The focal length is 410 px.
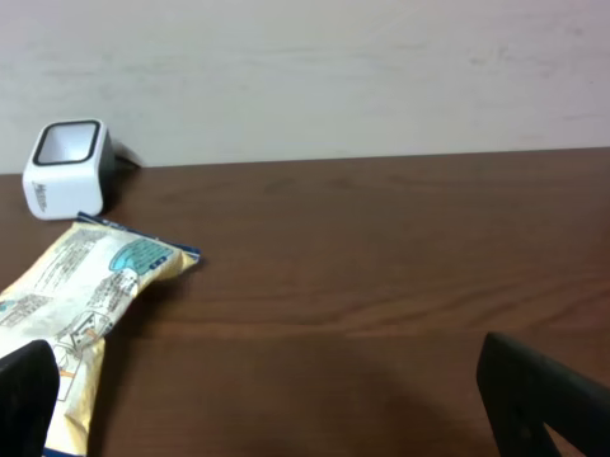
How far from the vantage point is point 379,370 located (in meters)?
0.296

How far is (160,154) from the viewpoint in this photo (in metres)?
0.595

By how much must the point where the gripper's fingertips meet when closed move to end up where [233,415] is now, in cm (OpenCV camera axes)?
(-3.6, 8.6, 16.7)

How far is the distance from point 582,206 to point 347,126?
29.9 centimetres

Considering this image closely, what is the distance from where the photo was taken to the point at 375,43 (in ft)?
1.802

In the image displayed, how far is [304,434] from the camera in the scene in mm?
252

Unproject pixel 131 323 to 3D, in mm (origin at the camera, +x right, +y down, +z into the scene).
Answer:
(-144, 79, 328)

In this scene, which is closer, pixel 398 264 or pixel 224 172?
pixel 398 264

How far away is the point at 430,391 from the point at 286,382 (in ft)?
0.311

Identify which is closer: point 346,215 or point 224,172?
point 346,215

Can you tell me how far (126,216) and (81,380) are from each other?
27.9 cm

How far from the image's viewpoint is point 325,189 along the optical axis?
53.9 cm

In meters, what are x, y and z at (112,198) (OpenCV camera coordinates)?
(-0.254, -0.039, 0.519)

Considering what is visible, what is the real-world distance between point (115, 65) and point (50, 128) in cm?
12.0

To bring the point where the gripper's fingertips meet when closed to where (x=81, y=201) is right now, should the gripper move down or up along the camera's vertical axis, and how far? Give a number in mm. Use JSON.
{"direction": "up", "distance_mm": 67}

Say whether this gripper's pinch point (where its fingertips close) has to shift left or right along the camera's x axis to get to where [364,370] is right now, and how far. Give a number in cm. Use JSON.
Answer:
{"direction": "right", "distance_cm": 5.1}

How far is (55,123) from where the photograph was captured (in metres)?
0.505

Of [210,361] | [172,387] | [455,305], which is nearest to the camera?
[172,387]

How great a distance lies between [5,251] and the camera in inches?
16.23

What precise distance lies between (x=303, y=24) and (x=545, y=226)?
0.370m

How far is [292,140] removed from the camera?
1.986ft

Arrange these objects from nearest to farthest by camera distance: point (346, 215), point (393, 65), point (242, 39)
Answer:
point (346, 215)
point (242, 39)
point (393, 65)

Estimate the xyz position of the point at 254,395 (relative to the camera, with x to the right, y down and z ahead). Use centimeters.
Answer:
(-3.4, 11.2, 27.5)

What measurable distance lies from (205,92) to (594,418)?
564 mm

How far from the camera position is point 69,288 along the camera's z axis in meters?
0.290

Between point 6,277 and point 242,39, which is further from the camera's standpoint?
point 242,39

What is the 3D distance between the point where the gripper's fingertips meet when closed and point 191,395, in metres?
0.206
